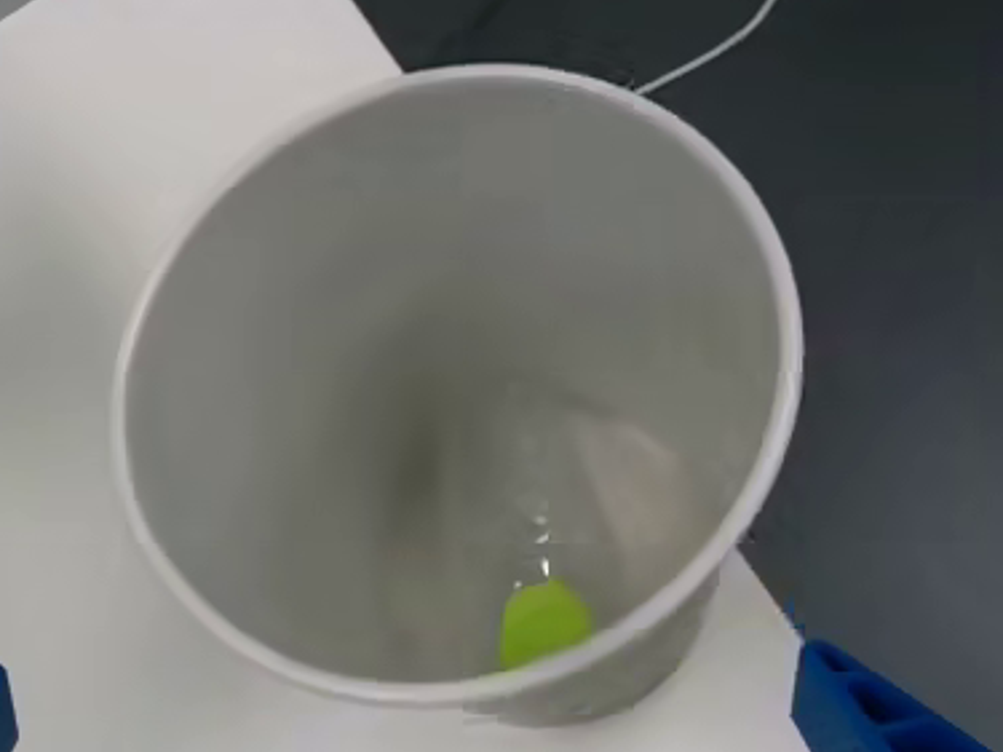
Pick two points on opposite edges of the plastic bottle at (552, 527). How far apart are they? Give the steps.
Actual size ≈ 4.5 cm
Endpoints: (512, 527), (605, 529)
Size in the image = √((605 - 512)² + (529 - 527)²) = 93 px
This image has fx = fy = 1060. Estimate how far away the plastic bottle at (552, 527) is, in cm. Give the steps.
Distance from the camera = focal length × actual size / size in the image = 1060 × 4.5 / 93 = 51.3 cm
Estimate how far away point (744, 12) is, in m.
1.53
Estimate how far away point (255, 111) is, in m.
0.69
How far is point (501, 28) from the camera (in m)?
1.63
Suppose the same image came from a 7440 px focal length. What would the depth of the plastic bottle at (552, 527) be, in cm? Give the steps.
Distance from the camera = focal length × actual size / size in the image = 7440 × 4.5 / 93 = 360.0 cm
